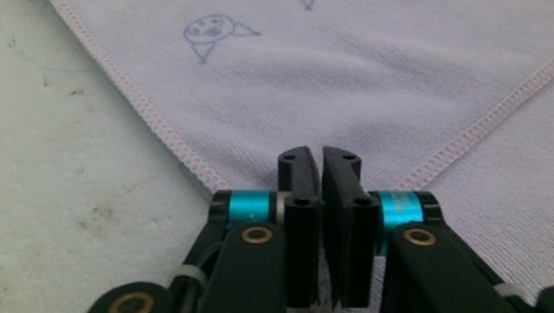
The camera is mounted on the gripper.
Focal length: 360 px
What's the distance to pixel (391, 267) from the camera position in centimetres? Digits only.
7.1

Judge whether pixel (257, 69) lies more than 20 cm away from the camera.
no

How distant is pixel (92, 162) from pixel (499, 112) in centimetres? Digits only.
14.1

How far would I have to move to get from pixel (391, 267) to pixel (501, 94) in a straight line in centimetres? Digits only.
9.6

So how far away from us is pixel (0, 217) in this picture in centimetres? Digits only.
11.2

What is the depth value of pixel (92, 162) in centimetres? Digits only.
12.2

what is distance of pixel (499, 112) to the camera
[centimetres] Digits only.
12.5

